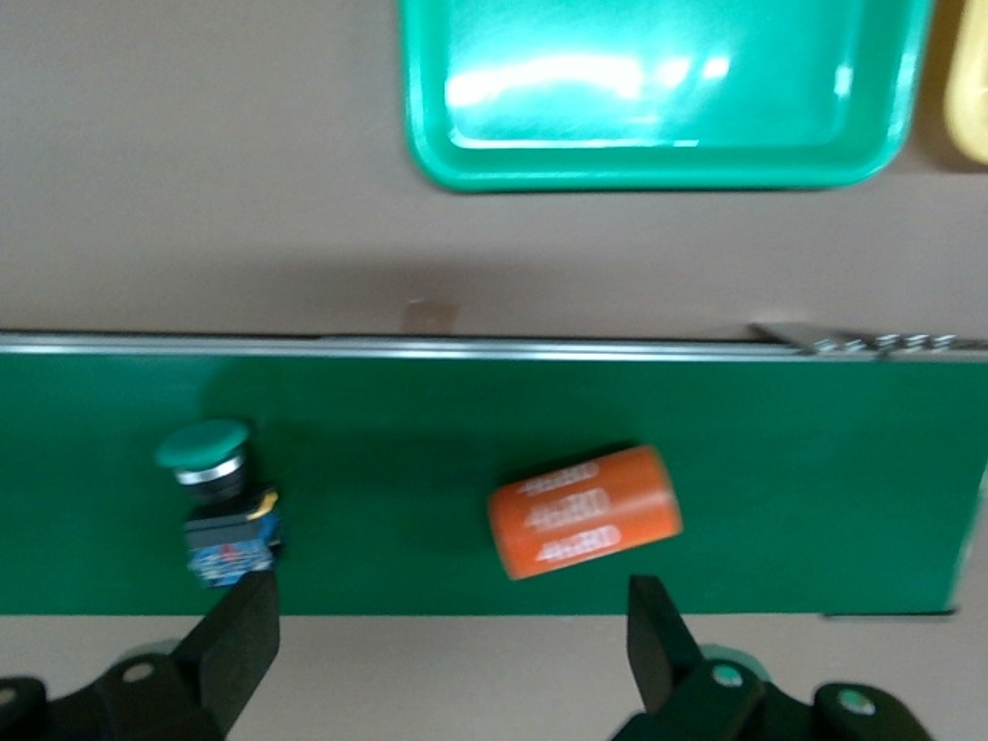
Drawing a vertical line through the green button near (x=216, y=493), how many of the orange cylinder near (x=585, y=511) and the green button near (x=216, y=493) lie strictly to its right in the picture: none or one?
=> one
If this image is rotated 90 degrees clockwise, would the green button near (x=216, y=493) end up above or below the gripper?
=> above
